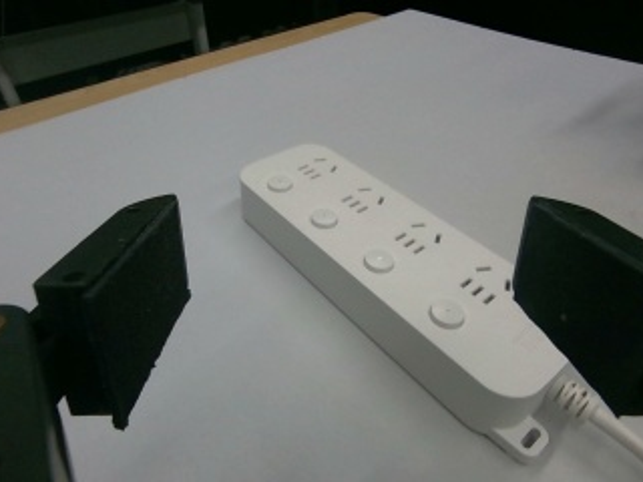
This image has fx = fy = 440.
- the surface at (41, 209) camera distance: 29.7 cm
- depth to the power strip @ (396, 266): 21.5 cm
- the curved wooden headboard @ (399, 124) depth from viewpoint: not in frame
- the surface at (439, 161) camera depth: 34.7 cm
